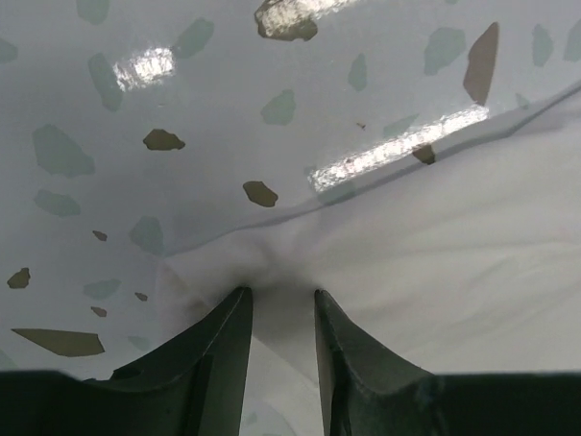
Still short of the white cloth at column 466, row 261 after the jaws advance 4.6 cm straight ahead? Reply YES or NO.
NO
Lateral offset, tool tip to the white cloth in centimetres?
right 8.3
